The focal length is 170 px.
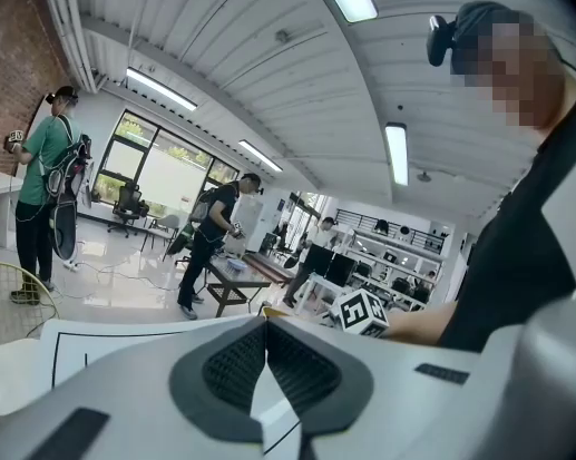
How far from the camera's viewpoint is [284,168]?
401.4 cm

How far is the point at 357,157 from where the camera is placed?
2644mm

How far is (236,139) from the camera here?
349.5cm

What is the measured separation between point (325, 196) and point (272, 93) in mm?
3096

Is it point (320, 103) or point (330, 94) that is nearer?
point (330, 94)

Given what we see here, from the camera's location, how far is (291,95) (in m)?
1.820

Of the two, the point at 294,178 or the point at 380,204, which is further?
the point at 294,178

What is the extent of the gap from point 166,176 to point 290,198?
3.203m

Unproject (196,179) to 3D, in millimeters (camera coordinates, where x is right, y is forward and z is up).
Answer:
(-2342, 3887, 1336)

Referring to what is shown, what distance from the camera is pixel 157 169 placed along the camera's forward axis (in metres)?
3.117

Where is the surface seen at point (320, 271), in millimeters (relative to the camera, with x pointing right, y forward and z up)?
(545, 2761, -683)

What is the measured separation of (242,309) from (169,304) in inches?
36.33

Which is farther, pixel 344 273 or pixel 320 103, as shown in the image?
pixel 344 273

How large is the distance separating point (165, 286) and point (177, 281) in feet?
0.854

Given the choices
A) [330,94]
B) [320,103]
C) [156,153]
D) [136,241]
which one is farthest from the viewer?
[156,153]

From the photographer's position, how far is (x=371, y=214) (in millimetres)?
4604

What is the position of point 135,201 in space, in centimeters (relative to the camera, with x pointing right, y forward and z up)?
(-324.6, 273.1, 66.5)

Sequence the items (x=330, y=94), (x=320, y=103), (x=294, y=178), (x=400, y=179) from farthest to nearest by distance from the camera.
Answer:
(x=294, y=178), (x=400, y=179), (x=320, y=103), (x=330, y=94)

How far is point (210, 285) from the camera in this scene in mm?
1689

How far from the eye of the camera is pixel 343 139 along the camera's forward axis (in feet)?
7.767

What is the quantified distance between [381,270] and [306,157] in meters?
2.683

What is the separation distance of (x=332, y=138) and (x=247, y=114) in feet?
4.653

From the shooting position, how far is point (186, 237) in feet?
4.722
